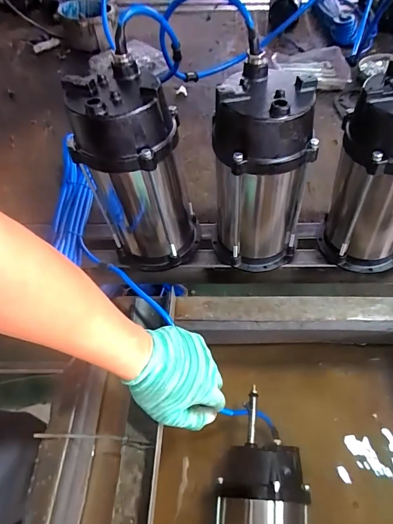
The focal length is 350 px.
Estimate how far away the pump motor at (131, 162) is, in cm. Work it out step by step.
Endpoints: (118, 54), (157, 269)
Actual size ≈ 30.5 cm
Size in the image = √((157 - 118)² + (269 - 54)²) = 219 px
Depth = focal length × actual size / size in the image = 350 × 30.5 / 219 = 48.7 cm
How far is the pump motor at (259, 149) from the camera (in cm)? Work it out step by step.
Endpoints: (261, 53), (261, 271)
Actual size ≈ 30.3 cm
Size in the image = 271 - 53 = 218 px
Depth = focal length × actual size / size in the image = 350 × 30.3 / 218 = 48.6 cm
